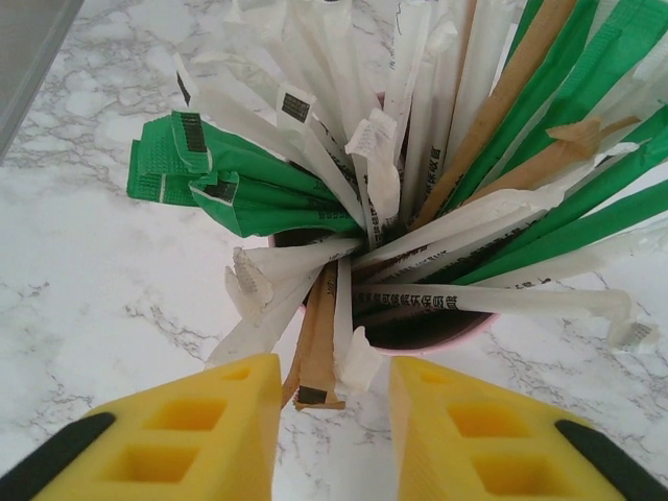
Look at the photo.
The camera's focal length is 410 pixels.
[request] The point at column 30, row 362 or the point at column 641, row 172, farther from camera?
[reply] the point at column 30, row 362
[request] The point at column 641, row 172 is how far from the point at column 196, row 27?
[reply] 357 mm
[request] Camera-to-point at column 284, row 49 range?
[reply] 109 mm
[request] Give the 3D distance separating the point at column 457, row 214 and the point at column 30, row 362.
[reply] 325 mm
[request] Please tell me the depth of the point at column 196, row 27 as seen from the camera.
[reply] 348 mm
